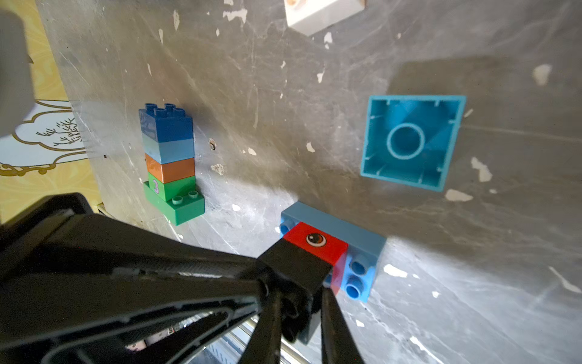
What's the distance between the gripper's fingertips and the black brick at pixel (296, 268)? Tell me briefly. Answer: The fingertips are 17 mm from the black brick at pixel (296, 268).
